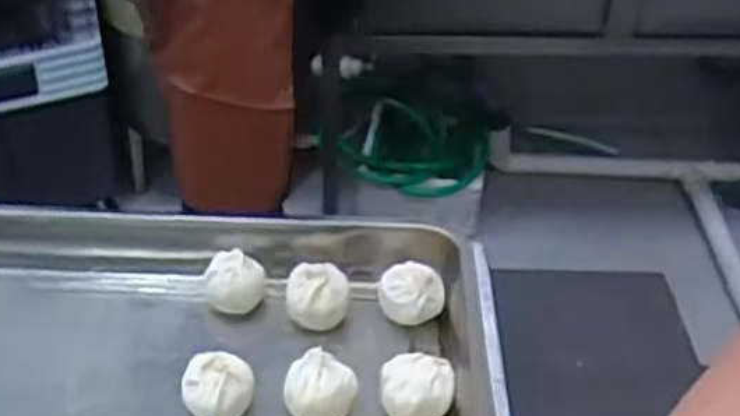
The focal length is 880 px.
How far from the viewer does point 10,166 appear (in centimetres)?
180.6

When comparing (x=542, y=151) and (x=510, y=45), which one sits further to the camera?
(x=542, y=151)

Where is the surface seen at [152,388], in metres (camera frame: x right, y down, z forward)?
(-0.168, 0.140, 0.672)

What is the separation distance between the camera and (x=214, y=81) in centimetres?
111.4

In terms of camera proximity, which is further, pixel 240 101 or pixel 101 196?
pixel 101 196

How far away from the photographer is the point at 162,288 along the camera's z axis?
0.749 m

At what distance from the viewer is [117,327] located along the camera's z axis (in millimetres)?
725

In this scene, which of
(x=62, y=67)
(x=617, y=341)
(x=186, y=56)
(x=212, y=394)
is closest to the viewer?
(x=212, y=394)

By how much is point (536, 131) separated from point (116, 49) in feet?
3.941

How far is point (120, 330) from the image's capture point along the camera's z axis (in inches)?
28.53

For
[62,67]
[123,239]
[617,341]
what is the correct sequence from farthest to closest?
1. [617,341]
2. [62,67]
3. [123,239]

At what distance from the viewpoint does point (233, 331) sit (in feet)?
2.337

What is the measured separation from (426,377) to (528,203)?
5.755ft

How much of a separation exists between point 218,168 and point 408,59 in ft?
2.477

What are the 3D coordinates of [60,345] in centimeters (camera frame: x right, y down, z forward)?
(-25.6, 11.4, 71.4)

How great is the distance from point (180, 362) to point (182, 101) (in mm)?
561

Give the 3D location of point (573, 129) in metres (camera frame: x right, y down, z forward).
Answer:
(0.600, -0.234, 2.649)

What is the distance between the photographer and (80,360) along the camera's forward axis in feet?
2.285

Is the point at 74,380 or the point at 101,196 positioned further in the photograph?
the point at 101,196

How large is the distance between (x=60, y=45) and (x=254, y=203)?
0.623m

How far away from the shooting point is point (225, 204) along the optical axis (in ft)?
4.504

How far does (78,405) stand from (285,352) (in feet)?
0.535

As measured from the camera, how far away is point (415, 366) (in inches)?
25.56
